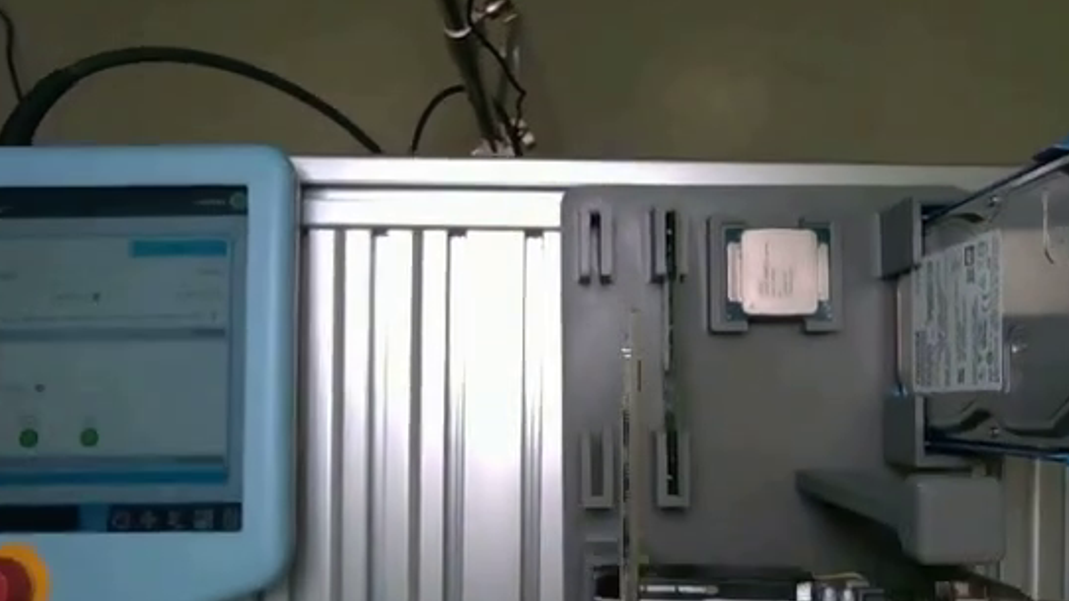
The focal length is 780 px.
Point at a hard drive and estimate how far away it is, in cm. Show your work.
Position in the image: (1028, 308)
Edges: (1030, 169), (1033, 452)
Apparent size = √((1033 − 1030)² + (452 − 169)²) = 283 px
Real size ≈ 10.4 cm
Distance from the camera = focal length × real size ÷ apparent size = 780 × 10.4 ÷ 283 = 28.7 cm
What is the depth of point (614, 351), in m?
0.388
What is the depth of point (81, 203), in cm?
36.6
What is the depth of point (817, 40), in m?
1.255
